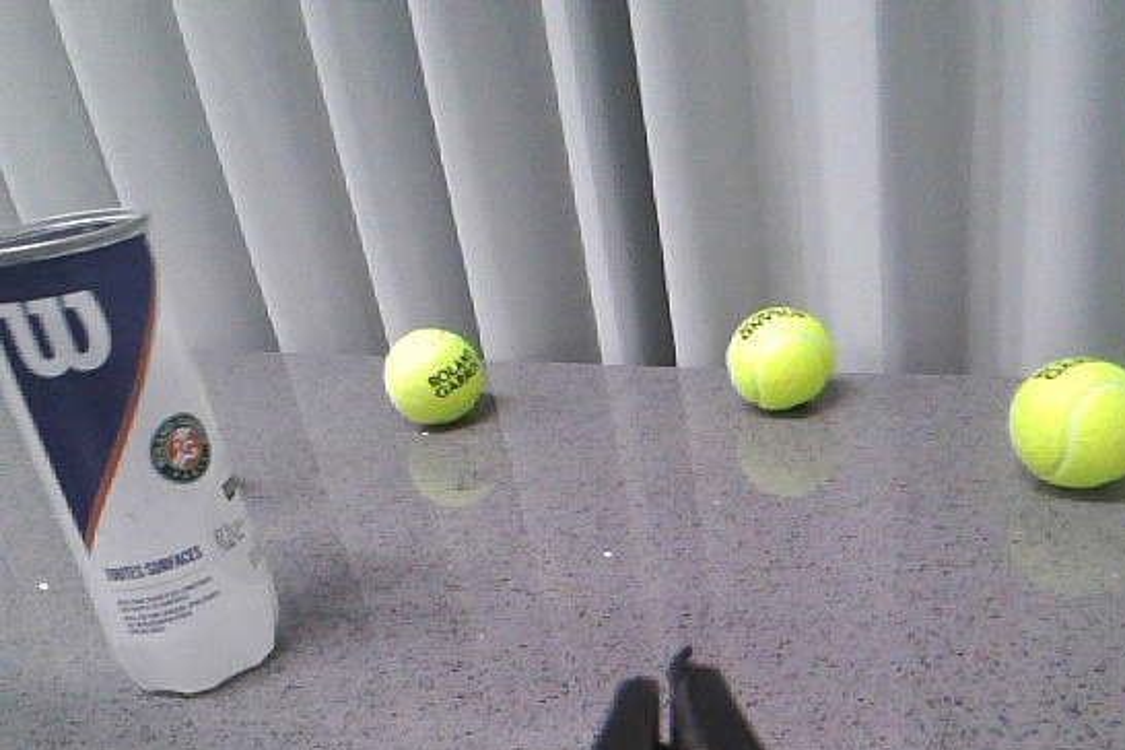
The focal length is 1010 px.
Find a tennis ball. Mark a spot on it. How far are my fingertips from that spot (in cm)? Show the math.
Where the fingertips would meet: at (678, 749), depth ~ 11.7 cm
Tennis ball: at (1082, 421), depth ~ 49.0 cm
Ahead = object depth - fingertip depth = 49.0 - 11.7 = 37.3 cm
Right of the fingertips ~ 20.3 cm
Down from the fingertips ~ -5.6 cm
Straight-line distance = sqrt(ahead**2 + right**2 + down**2) = sqrt(37.3**2 + 20.3**2 + (-5.6)**2) = 42.8 cm
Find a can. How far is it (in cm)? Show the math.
Position in the image: (108, 400)
Edges: (46, 220), (207, 688)
Apparent size = sqrt((207 - 46)**2 + (688 - 220)**2) = 495 px
True size ~ 21.2 cm
Distance = focal length * true size / apparent size = 1010 * 21.2 / 495 = 43.3 cm
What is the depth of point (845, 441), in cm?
61.5
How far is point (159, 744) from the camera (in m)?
0.442
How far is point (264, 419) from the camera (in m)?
0.788
